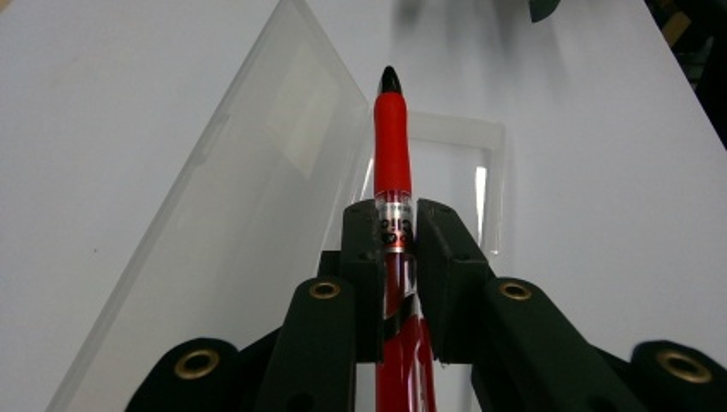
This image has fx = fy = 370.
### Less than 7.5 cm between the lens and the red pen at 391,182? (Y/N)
N

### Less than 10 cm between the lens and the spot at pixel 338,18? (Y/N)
N

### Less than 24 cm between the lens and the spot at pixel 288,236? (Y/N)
Y

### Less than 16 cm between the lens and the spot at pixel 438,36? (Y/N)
N

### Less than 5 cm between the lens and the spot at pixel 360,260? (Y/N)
N

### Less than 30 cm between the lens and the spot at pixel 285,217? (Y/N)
Y

